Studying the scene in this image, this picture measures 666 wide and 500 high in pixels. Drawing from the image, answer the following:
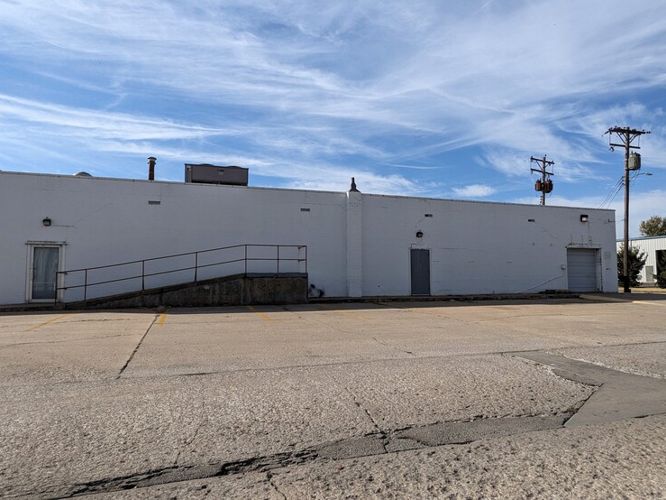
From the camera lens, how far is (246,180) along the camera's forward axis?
2011 cm

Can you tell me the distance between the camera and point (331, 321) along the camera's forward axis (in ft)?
37.9

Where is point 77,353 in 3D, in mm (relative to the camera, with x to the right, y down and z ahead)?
(-3865, 1566, 7244)

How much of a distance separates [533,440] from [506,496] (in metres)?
0.99

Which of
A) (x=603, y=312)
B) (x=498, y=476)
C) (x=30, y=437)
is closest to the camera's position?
(x=498, y=476)

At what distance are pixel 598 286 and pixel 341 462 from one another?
25.6m

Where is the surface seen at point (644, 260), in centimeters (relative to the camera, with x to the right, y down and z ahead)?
(2607, 88, 3956)

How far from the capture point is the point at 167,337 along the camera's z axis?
885 centimetres

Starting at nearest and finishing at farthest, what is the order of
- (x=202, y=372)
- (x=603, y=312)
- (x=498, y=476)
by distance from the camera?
1. (x=498, y=476)
2. (x=202, y=372)
3. (x=603, y=312)

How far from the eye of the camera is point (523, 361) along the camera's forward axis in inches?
253

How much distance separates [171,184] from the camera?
18179 millimetres

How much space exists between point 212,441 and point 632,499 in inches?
108

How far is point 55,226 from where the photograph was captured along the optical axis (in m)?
17.0

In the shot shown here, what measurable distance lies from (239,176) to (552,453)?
712 inches

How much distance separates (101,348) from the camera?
7.66 m

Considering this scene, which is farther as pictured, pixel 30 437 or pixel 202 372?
pixel 202 372

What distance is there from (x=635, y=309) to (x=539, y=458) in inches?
576

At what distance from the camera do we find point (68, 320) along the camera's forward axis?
12034mm

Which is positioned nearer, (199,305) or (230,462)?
(230,462)

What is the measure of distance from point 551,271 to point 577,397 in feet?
67.6

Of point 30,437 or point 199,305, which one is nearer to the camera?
point 30,437

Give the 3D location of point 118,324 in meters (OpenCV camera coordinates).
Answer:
(-5.03, 1.75, 11.20)

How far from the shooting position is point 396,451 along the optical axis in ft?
11.1
